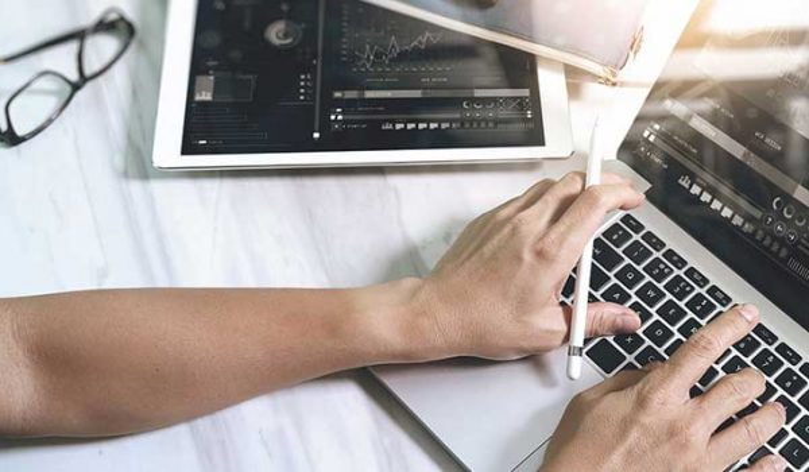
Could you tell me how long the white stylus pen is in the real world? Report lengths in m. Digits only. 0.164
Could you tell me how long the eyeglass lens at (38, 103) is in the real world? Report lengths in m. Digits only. 0.050
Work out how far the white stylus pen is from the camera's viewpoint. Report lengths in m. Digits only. 0.910
